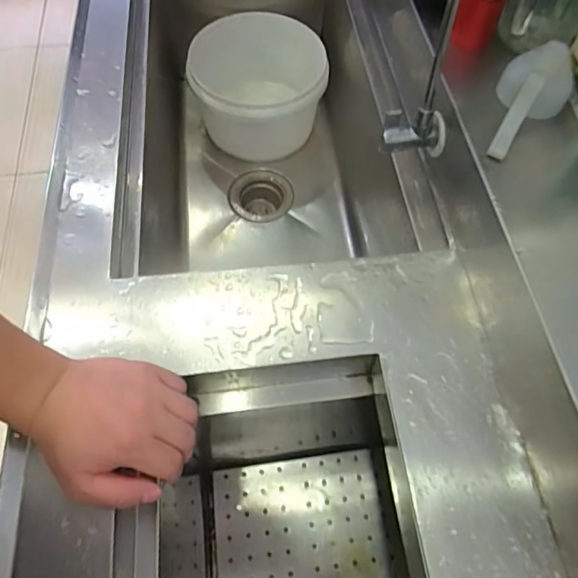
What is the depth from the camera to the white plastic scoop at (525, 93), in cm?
42.9
